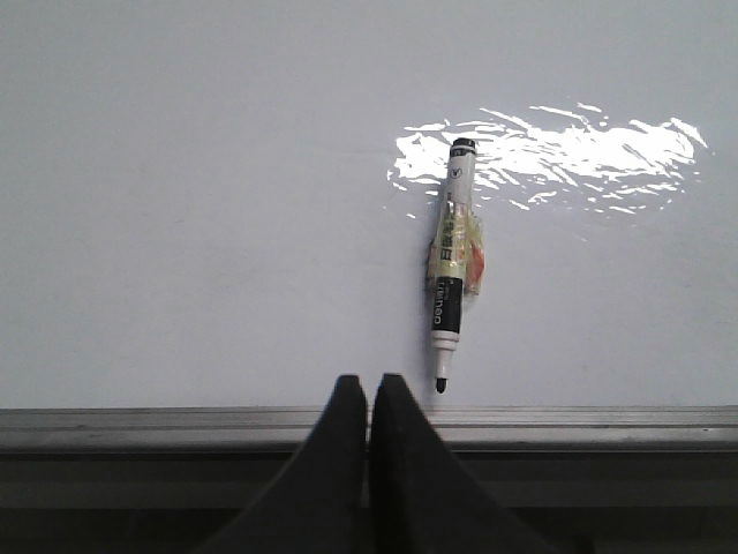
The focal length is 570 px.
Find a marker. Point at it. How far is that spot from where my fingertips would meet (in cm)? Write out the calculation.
Where the fingertips would meet: at (367, 415), depth ≈ 11.6 cm
Marker: at (450, 245), depth ≈ 29.3 cm
Forward = object depth - fingertip depth = 29.3 - 11.6 = 17.7 cm
Right of the fingertips ≈ 4.2 cm
Down from the fingertips ≈ -3.8 cm
Total distance = √(forward² + right² + down²) = √(17.7² + 4.2² + (-3.8)²) = 18.6 cm
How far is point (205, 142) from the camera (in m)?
0.34
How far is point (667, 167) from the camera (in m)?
0.34
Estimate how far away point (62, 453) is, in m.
0.28
